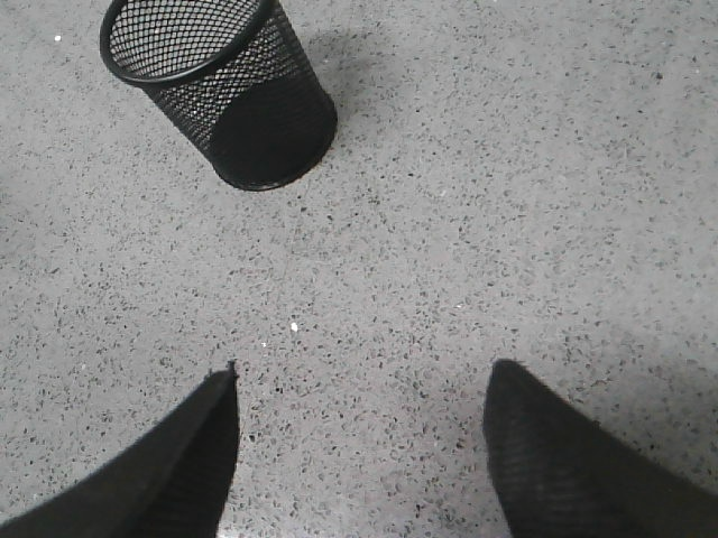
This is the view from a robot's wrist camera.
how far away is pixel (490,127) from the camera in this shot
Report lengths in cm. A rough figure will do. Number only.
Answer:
29
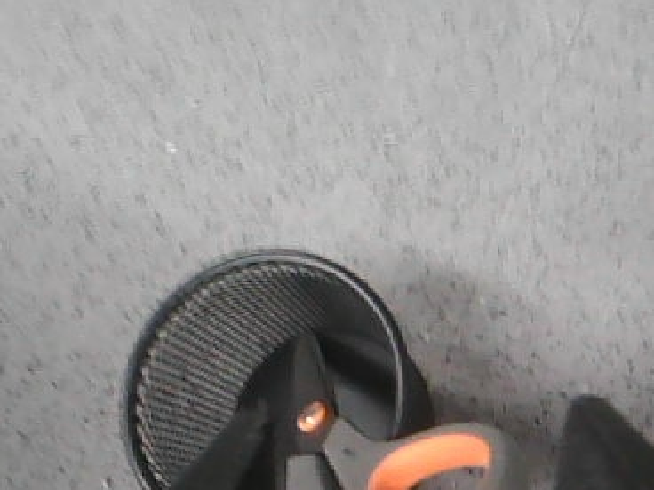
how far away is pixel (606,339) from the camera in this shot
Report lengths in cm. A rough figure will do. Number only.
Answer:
34
